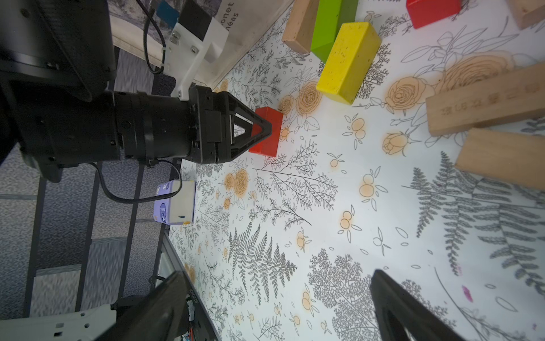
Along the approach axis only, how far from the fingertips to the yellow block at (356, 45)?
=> 5 in.
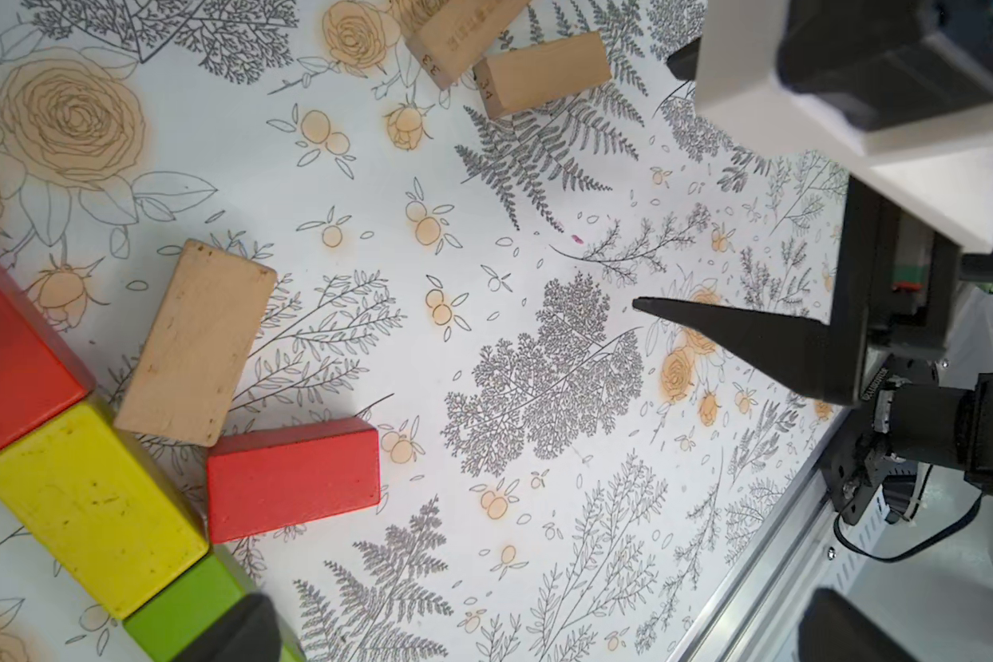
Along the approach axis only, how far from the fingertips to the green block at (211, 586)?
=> 2 in.
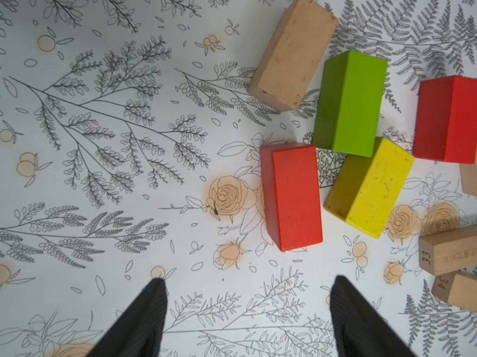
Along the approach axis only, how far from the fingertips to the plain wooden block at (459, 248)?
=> 3 in.
